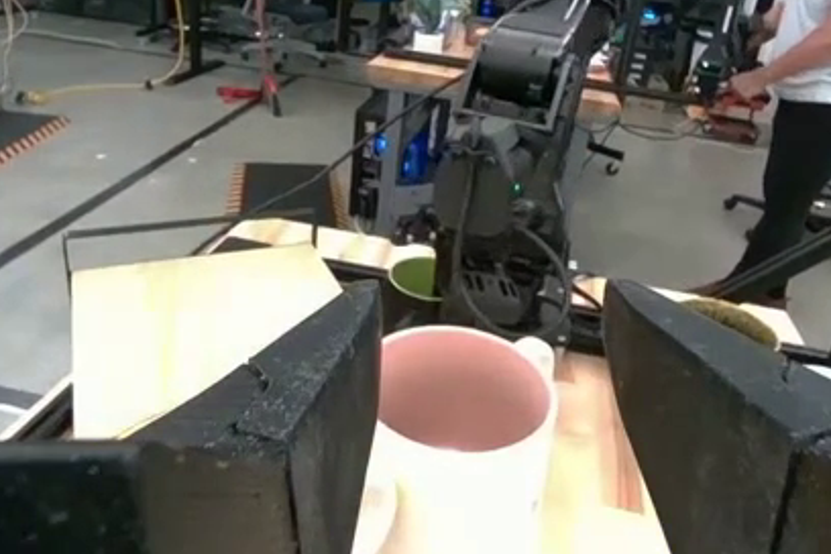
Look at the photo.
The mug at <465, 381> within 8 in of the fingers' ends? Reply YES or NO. NO
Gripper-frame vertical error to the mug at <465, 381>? 6.4 in down
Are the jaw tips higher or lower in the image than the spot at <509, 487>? higher
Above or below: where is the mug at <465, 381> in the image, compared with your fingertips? below
